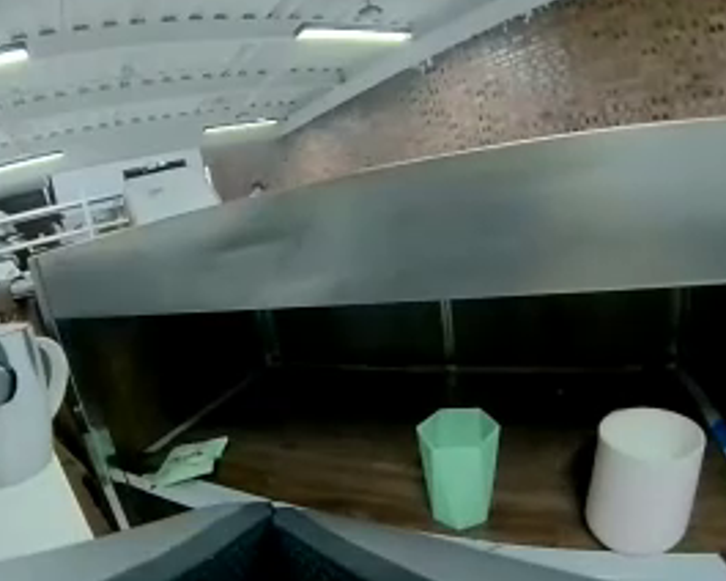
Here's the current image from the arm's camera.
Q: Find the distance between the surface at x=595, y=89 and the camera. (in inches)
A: 120.9 inches
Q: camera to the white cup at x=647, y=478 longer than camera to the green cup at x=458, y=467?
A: No
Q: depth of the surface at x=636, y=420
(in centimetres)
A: 30.8 centimetres
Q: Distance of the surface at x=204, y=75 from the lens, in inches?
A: 165.4 inches
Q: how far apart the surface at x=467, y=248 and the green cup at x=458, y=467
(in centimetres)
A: 19.4 centimetres
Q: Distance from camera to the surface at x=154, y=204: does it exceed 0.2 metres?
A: Yes
